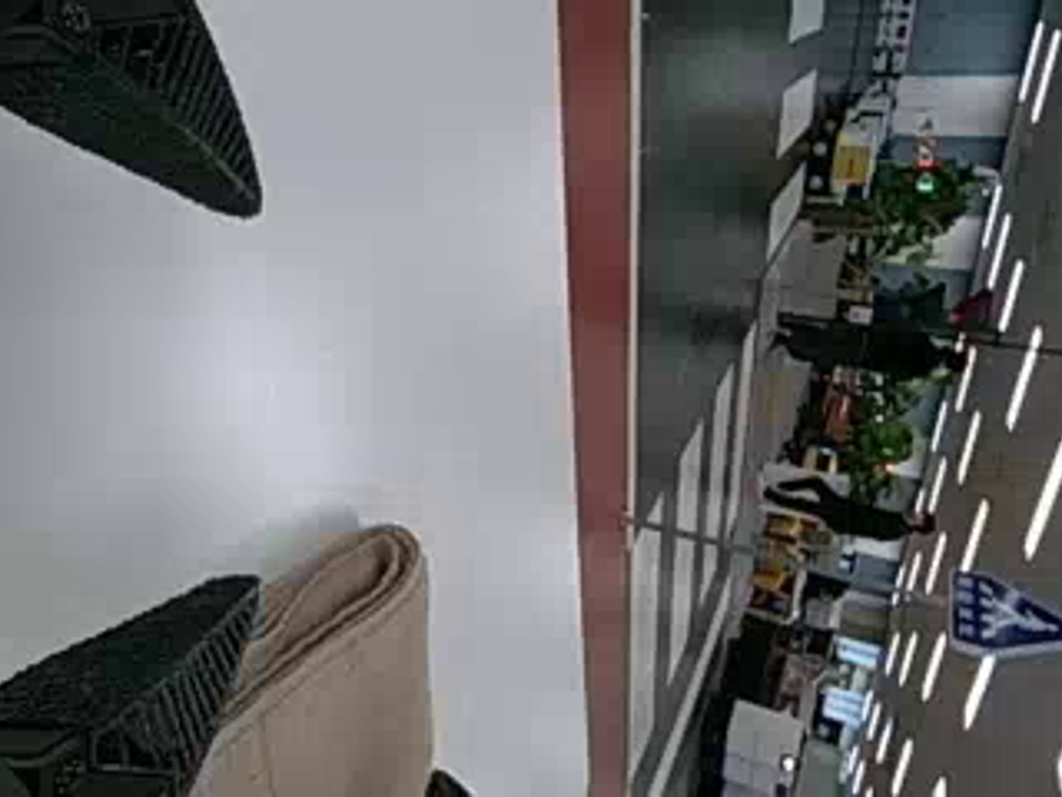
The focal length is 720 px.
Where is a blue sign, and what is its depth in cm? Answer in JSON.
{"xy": [1007, 625], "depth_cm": 291.1}
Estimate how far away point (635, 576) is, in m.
4.065
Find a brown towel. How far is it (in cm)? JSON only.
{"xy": [326, 725], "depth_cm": 34.9}
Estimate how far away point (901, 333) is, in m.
6.356
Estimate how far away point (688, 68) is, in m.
3.442
